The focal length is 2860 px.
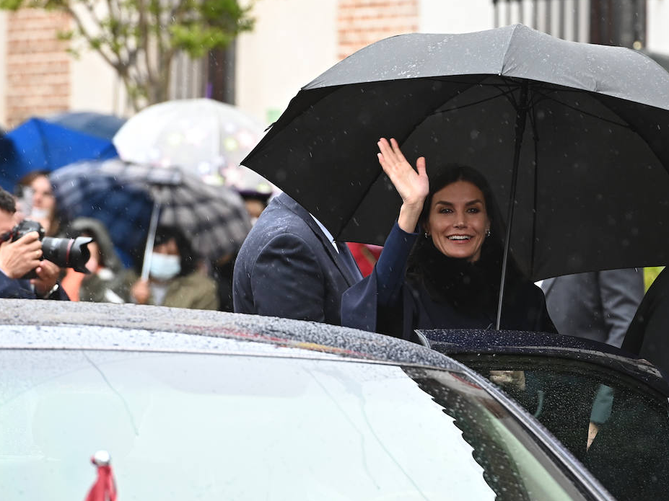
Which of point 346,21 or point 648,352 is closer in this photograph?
point 648,352

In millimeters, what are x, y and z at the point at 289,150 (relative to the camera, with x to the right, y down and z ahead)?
(-161, -356, 10139)

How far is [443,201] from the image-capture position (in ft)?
32.2

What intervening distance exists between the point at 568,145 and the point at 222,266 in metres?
10.2

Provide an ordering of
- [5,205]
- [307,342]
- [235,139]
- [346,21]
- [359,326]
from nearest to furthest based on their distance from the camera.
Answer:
1. [307,342]
2. [359,326]
3. [5,205]
4. [235,139]
5. [346,21]

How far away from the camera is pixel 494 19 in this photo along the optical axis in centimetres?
2707

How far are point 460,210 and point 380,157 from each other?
0.35 meters

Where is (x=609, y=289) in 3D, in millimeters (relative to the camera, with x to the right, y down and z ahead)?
(1263, 179, 13111)

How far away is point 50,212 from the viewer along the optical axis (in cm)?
1870

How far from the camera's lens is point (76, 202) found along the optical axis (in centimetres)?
2017

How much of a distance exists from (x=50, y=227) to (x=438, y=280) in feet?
29.7

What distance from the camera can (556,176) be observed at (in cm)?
1060

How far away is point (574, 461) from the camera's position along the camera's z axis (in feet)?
20.4

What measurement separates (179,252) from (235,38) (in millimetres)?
9712

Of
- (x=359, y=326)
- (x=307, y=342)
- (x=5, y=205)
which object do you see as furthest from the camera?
(x=5, y=205)

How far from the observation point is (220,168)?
22.8 metres

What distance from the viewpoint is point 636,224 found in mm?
10467

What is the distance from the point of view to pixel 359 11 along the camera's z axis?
93.7 feet

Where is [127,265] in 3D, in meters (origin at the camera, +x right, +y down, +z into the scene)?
(-1.53, 0.11, 21.08)

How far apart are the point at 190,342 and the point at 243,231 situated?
14.2m

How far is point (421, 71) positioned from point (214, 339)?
2.87 metres

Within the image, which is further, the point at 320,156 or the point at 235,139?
the point at 235,139

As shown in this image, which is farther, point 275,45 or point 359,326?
point 275,45
